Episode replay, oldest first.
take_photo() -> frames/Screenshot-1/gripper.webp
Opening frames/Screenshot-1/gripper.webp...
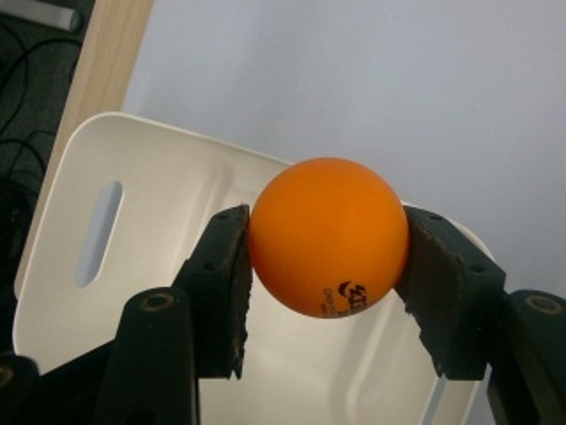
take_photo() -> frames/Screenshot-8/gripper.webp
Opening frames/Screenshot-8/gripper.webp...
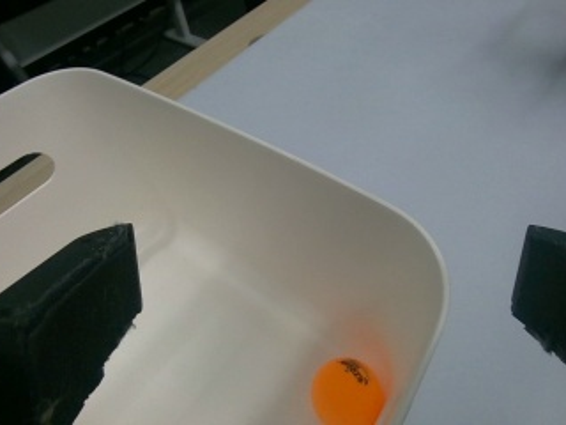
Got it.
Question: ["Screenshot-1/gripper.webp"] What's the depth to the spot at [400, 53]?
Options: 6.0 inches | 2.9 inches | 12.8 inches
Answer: 12.8 inches

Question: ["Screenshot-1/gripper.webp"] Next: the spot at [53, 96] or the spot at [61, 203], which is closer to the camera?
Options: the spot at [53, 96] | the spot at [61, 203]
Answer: the spot at [61, 203]

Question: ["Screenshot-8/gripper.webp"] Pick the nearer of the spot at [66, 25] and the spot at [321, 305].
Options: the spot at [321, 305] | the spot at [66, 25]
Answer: the spot at [321, 305]

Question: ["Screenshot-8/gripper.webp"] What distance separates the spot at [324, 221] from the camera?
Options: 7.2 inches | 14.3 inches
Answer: 7.2 inches

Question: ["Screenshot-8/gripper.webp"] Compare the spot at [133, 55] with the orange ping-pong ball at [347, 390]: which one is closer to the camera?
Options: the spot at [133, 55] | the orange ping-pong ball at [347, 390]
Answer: the orange ping-pong ball at [347, 390]

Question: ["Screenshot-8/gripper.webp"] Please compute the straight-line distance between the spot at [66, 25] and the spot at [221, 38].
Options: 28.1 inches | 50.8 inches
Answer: 50.8 inches

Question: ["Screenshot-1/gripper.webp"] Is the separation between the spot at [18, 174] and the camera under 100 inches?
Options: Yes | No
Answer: Yes

